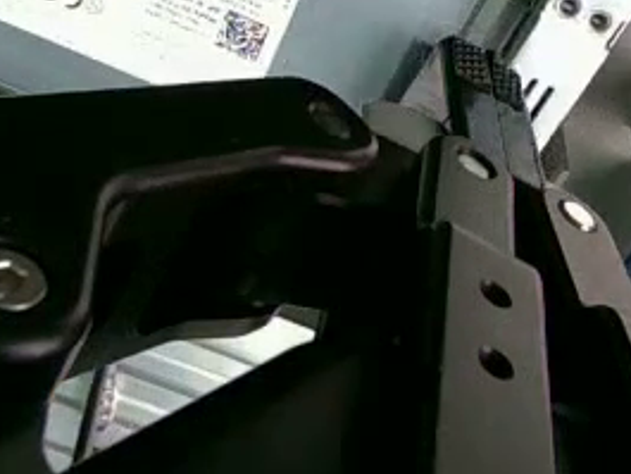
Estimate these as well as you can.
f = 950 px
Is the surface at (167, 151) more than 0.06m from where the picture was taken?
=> yes
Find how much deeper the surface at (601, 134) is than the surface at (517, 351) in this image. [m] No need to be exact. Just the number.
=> 0.30
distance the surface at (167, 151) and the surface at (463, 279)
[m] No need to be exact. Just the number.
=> 0.03
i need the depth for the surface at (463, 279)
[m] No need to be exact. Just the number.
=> 0.09
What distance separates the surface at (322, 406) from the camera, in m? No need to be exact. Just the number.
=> 0.08
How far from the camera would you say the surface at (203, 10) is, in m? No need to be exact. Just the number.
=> 0.21
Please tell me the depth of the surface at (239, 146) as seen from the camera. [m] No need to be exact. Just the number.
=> 0.10
